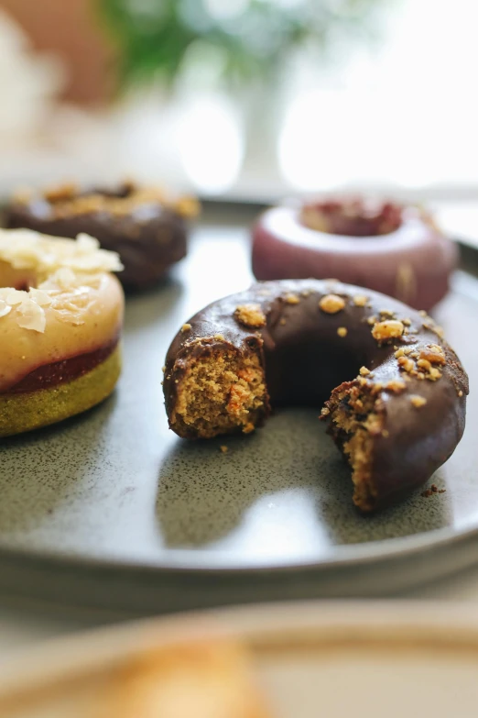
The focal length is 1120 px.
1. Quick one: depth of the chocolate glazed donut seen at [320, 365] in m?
0.329 meters
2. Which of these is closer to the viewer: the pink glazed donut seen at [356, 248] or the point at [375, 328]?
the point at [375, 328]
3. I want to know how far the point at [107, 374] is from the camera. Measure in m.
0.337 meters
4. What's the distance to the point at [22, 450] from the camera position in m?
0.311 meters
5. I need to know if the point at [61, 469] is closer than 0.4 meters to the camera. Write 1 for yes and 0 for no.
1
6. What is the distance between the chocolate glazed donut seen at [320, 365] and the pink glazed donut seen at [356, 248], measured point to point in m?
0.075 meters
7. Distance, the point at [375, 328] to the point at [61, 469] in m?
0.095 meters
